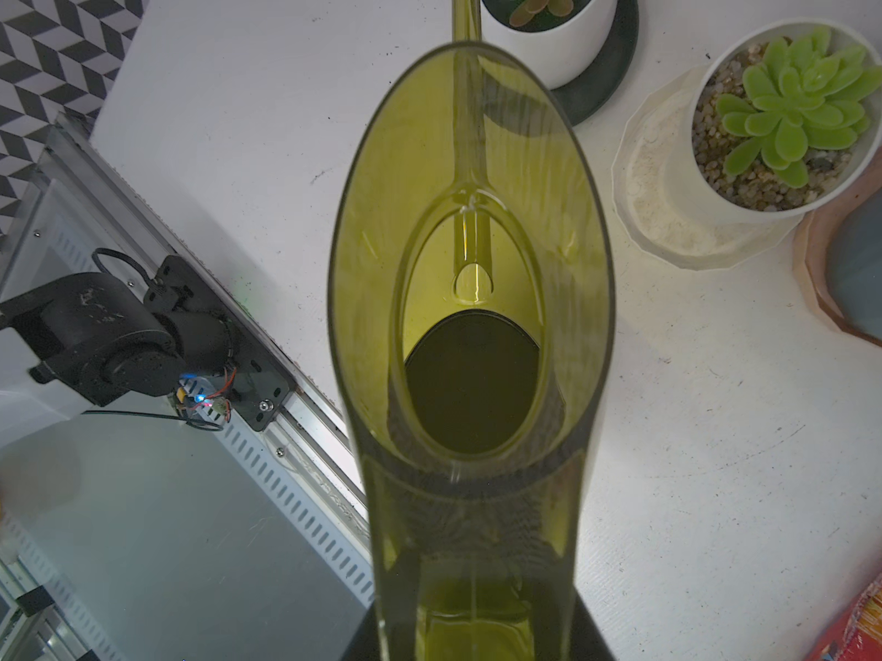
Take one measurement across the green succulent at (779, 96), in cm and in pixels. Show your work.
True size ≈ 5.7 cm
Edges: (748, 67), (836, 149)
Size in the image = √((836 − 748)² + (149 − 67)²) = 120 px
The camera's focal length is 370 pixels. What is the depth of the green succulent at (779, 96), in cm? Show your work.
Distance from the camera = focal length × true size ÷ size in the image = 370 × 5.7 ÷ 120 = 17.6 cm
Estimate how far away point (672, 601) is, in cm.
7.2
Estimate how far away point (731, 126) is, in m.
0.188
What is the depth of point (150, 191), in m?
0.393
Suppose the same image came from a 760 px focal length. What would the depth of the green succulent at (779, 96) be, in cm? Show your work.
Distance from the camera = focal length × true size ÷ size in the image = 760 × 5.7 ÷ 120 = 36.1 cm
